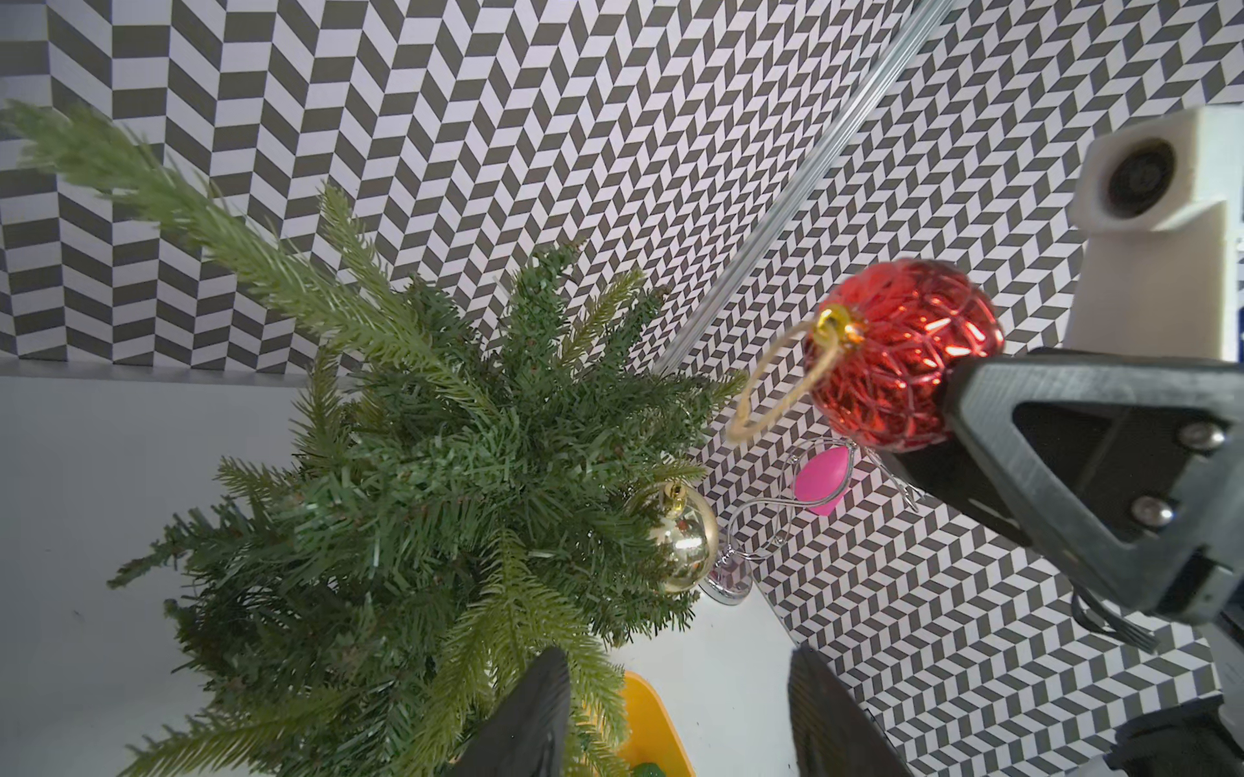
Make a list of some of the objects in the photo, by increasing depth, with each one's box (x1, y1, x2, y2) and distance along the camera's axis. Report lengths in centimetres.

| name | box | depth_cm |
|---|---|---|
| green artificial Christmas tree | [8, 104, 735, 777] | 18.7 |
| gold Christmas ornament | [651, 482, 719, 593] | 22.5 |
| orange plastic container | [618, 671, 695, 777] | 45.1 |

